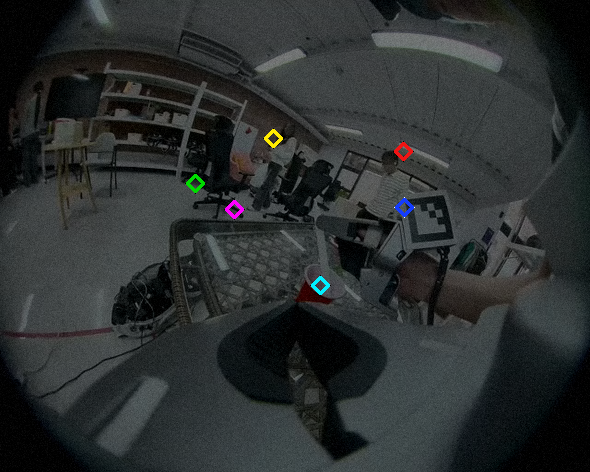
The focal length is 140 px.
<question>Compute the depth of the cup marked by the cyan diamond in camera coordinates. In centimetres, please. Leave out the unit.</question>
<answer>25</answer>
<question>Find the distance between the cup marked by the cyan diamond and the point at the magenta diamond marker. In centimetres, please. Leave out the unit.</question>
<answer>195</answer>
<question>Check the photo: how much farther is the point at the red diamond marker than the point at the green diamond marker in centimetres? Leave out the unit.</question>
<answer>83</answer>
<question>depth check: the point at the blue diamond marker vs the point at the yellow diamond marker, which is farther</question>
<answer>point at the yellow diamond marker</answer>
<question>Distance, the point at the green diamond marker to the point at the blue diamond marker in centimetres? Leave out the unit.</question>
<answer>338</answer>
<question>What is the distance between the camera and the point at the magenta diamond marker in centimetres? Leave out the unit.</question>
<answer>192</answer>
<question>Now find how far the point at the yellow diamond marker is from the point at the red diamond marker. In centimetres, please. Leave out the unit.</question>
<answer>417</answer>
